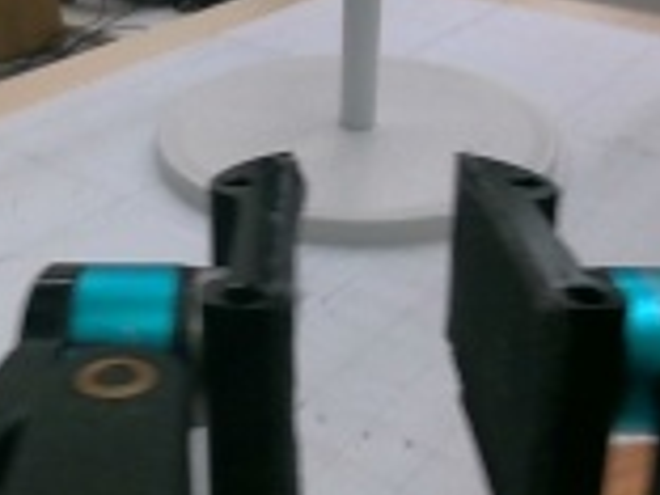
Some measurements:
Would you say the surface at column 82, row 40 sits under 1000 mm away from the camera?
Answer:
Nope.
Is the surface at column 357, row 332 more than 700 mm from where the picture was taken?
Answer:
Nope.
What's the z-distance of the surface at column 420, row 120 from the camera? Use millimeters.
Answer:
About 492 mm.
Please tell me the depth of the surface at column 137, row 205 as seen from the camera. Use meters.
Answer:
It's 0.434 m away.
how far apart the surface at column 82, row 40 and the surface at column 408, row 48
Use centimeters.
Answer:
Around 201.5 cm, point to point.
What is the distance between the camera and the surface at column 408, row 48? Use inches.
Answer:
Around 24.7 in.
